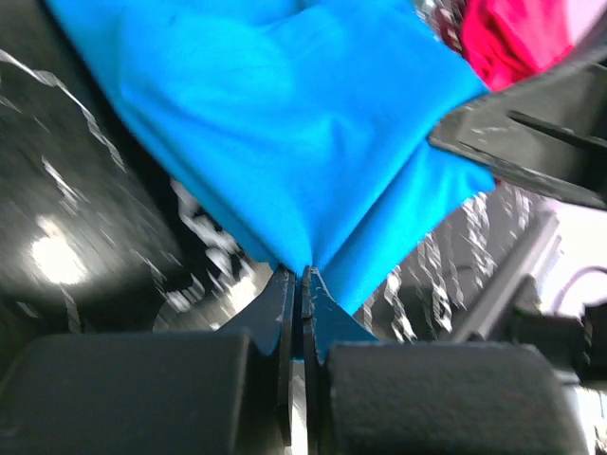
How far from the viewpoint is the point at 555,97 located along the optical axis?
0.522 ft

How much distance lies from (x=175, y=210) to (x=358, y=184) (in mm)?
81

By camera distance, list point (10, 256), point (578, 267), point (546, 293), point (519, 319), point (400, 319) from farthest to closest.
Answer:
point (578, 267) → point (546, 293) → point (519, 319) → point (400, 319) → point (10, 256)

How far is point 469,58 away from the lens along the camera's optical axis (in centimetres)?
38.8

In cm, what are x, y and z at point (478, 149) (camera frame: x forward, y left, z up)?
(16.5, -7.8, 3.7)

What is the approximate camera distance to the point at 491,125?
0.16m

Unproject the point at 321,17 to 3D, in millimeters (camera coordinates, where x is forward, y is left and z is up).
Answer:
(166, -8, 96)

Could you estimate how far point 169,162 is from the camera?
13.8cm

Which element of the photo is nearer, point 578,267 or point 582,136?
point 582,136

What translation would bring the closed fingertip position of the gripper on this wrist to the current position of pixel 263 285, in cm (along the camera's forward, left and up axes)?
(4.6, 2.0, -1.0)

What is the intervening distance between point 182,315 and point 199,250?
0.098ft

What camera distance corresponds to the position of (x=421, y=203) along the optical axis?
0.526 feet

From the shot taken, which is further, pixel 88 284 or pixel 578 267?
pixel 578 267

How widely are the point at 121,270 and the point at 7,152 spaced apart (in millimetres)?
56

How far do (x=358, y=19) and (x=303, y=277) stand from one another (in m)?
0.12

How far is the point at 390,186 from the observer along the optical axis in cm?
15.8

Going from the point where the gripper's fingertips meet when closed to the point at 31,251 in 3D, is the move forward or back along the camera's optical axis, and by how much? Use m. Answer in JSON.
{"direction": "back", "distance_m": 0.022}

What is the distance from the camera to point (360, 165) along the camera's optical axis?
157 mm

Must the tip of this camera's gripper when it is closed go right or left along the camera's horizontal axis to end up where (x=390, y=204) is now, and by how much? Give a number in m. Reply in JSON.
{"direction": "right", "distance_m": 0.038}

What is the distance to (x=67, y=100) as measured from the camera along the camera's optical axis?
0.14 metres

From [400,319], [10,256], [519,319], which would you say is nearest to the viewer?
[10,256]

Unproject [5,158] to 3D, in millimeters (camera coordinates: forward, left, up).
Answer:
(124, 102, 24)

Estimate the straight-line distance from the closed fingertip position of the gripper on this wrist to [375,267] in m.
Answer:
0.03

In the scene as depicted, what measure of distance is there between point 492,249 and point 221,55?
38.4 cm

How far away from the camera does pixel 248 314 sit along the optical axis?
94mm

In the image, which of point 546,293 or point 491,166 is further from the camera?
point 546,293

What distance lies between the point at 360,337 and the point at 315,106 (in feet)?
0.36
